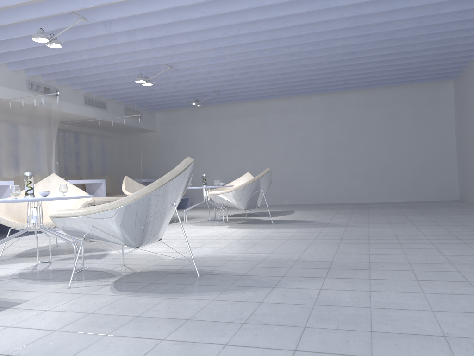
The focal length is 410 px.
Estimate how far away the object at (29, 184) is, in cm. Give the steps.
Edges: (28, 172), (29, 197)
Real size ≈ 18.4 cm
Size in the image = √((29 - 28)² + (197 - 172)²) = 25 px
Depth = focal length × real size / size in the image = 410 × 18.4 / 25 = 301.8 cm
